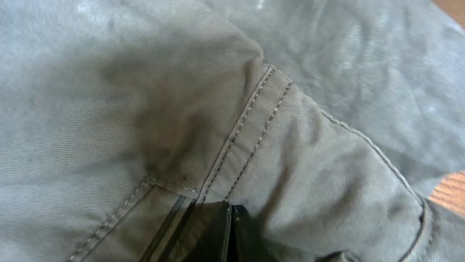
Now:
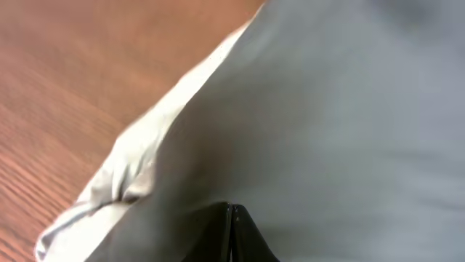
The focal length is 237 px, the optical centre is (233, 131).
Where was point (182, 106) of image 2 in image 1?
out of view
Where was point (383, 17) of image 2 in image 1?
out of view
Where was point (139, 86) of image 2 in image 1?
out of view
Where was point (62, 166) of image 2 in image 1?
out of view
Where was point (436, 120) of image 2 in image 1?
[243, 27]
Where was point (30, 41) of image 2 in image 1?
out of view
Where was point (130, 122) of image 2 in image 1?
out of view
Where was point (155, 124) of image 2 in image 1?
out of view
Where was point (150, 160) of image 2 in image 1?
out of view
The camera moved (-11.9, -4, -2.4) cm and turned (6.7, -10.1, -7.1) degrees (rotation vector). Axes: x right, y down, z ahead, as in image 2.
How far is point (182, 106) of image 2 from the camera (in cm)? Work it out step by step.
Match in image 1: out of view, so can't triangulate
Depth by eye ~ 20.1 cm
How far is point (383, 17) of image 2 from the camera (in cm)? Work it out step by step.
Match in image 1: out of view, so can't triangulate
Depth by eye ~ 21.1 cm
